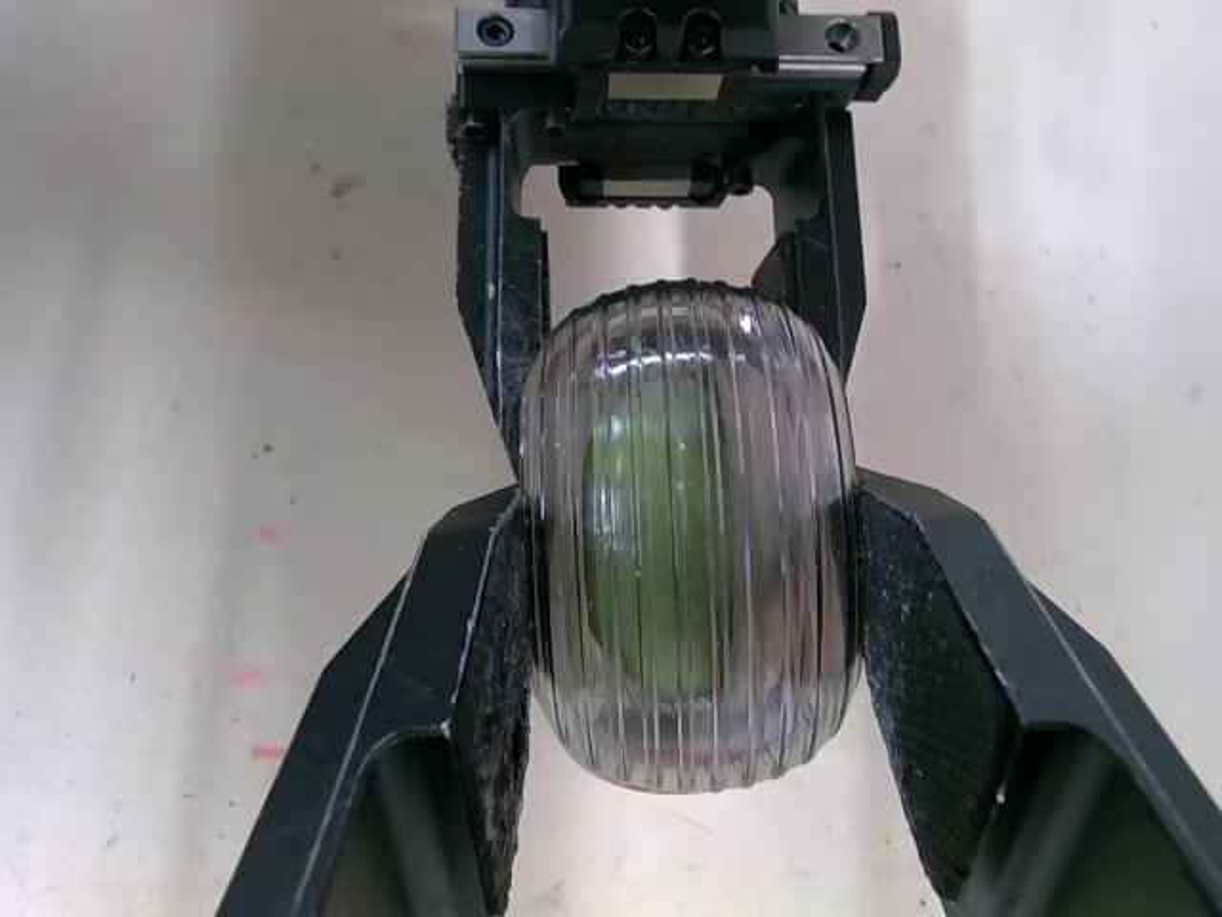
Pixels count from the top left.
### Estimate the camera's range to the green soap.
8.6 centimetres

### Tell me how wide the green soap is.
1.7 centimetres

